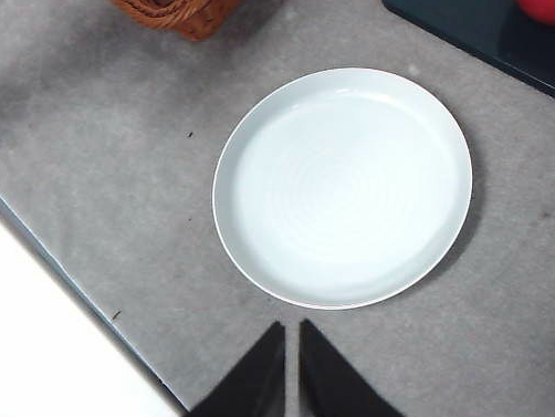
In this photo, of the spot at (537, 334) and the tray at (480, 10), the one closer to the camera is the spot at (537, 334).
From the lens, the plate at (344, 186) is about 36.7 centimetres away.
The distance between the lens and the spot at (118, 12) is 50.6 centimetres.
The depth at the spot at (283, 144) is 39.3 centimetres.
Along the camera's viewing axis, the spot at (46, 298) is 41.0 centimetres out.
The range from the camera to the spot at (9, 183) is 46.7 centimetres.
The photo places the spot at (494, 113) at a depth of 35.7 centimetres.
